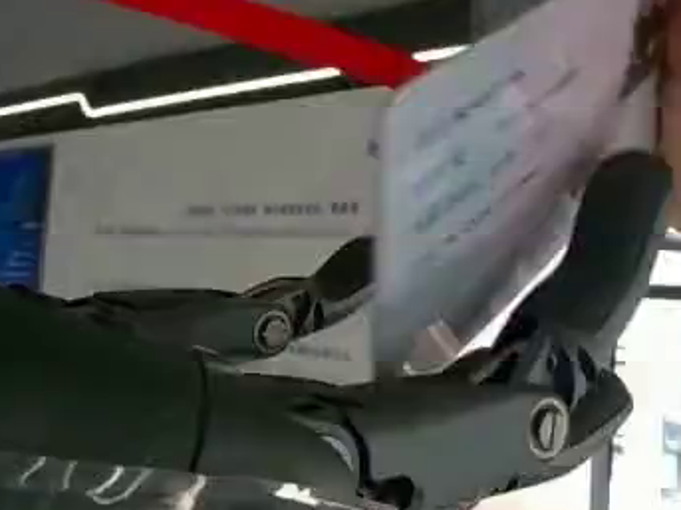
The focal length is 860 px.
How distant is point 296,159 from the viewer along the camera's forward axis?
390.4 cm

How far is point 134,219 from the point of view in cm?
488.8

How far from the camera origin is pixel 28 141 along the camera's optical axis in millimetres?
5753

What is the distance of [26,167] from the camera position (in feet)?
18.415

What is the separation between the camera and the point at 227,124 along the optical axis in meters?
4.309

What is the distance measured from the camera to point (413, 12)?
3.373m

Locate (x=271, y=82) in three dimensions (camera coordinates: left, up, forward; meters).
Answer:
(0.315, 0.815, 4.077)

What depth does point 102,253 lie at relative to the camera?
5111 millimetres

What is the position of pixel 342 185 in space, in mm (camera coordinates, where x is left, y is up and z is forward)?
(-19, 298, 3675)

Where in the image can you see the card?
[507,161]

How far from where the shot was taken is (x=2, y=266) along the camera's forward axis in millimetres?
5628

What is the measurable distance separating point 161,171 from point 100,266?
759 millimetres
